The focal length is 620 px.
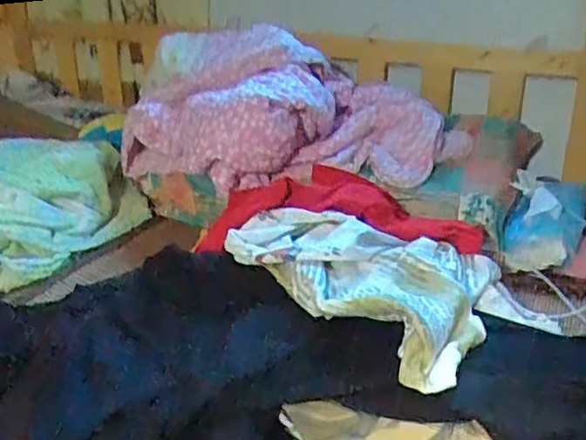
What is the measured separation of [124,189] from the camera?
41.27 inches

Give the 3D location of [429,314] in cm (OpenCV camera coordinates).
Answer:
(11.8, 8.2, 53.4)

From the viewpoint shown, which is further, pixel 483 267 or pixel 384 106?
pixel 384 106

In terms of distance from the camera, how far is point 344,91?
3.212 feet

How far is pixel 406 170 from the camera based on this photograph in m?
0.88

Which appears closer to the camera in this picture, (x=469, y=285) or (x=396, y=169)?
(x=469, y=285)

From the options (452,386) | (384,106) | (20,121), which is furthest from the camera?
(20,121)

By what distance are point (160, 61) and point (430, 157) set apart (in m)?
0.50

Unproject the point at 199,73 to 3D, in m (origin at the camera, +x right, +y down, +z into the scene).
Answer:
(-0.156, -0.243, 1.028)

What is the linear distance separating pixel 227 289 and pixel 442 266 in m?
0.23

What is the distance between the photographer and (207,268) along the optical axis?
72.2 cm

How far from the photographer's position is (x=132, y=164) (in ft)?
3.45

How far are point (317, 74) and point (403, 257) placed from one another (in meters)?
0.42

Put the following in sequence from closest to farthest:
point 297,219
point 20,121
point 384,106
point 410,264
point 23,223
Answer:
1. point 410,264
2. point 297,219
3. point 23,223
4. point 384,106
5. point 20,121

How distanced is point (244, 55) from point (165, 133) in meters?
0.18

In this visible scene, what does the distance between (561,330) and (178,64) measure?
726 millimetres

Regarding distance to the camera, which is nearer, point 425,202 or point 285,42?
point 425,202

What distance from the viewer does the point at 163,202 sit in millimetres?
1053

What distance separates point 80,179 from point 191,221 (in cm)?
18.8

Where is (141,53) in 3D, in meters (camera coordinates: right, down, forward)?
(-0.330, -0.363, 1.348)

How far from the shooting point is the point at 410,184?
88.7 cm

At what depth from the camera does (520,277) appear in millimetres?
821

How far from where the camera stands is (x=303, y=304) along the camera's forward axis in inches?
25.18
